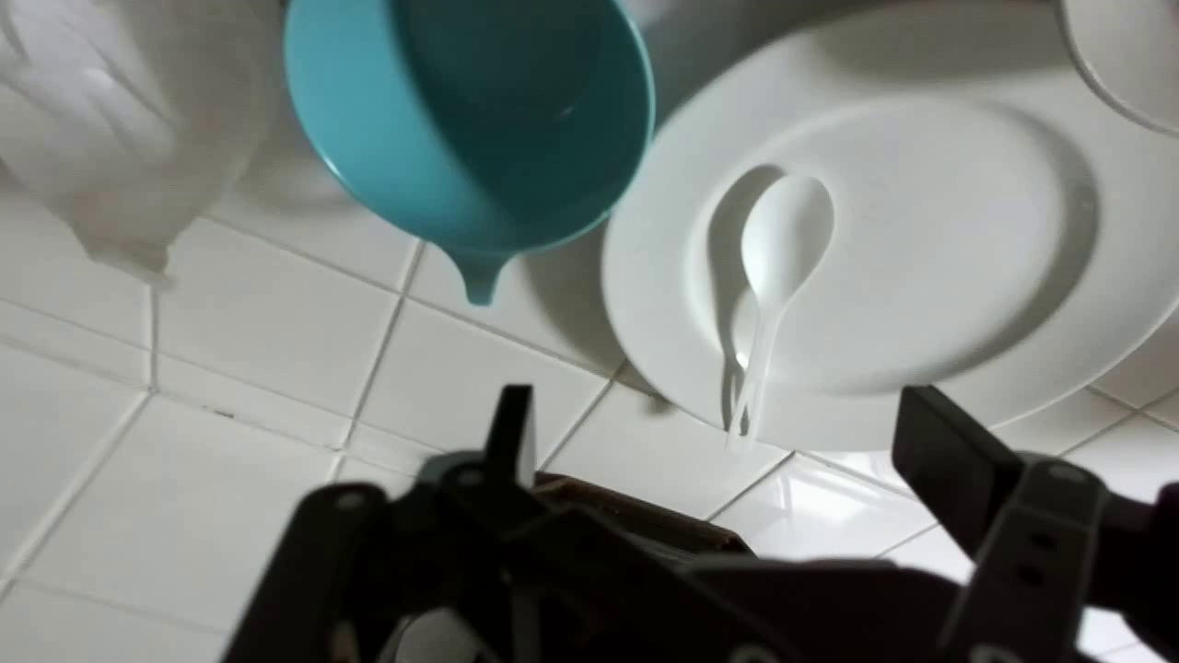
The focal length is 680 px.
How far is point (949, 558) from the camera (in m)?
0.42
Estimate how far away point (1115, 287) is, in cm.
24.8
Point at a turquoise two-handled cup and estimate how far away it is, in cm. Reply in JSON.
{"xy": [368, 119], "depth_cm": 20.2}
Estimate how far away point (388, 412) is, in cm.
37.9
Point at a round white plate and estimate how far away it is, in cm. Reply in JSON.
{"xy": [950, 248], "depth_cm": 25.5}
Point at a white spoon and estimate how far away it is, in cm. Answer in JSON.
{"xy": [782, 239], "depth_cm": 25.6}
